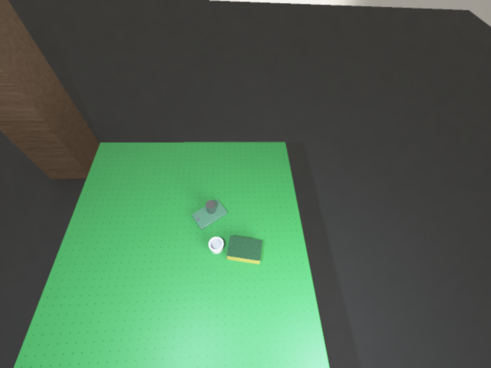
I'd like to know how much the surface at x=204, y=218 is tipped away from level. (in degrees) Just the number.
0
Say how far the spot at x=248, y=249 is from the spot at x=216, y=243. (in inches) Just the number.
4.7
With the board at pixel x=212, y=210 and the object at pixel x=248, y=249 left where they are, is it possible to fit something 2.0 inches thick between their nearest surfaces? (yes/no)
yes
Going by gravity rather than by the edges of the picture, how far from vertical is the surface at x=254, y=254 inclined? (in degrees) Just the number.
90
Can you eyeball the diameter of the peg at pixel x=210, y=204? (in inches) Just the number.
1.4
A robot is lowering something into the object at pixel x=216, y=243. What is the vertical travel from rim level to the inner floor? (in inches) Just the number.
1.2
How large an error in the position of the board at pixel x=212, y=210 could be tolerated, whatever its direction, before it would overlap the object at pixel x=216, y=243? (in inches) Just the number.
2.3
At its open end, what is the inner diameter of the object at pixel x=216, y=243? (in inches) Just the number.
1.6
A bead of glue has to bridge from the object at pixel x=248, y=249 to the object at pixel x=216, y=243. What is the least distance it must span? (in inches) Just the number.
0.7
